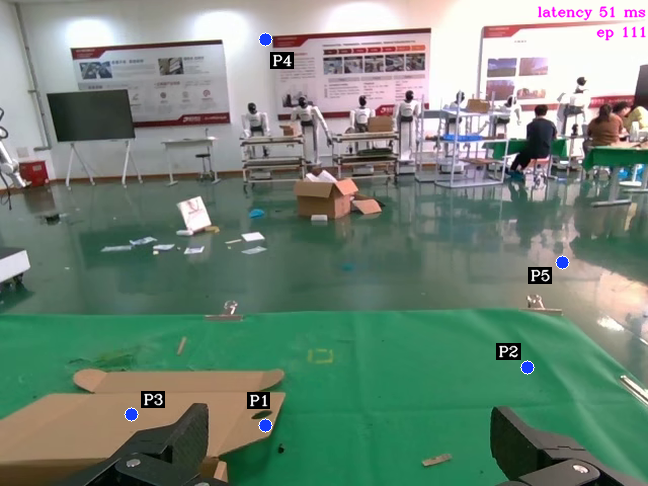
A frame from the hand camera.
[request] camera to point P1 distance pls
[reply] about 42.7 centimetres
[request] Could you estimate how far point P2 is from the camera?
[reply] about 57.4 centimetres
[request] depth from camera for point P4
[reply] about 671.9 centimetres
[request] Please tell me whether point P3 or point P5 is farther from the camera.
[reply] point P5
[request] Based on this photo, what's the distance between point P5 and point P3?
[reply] about 358.9 centimetres
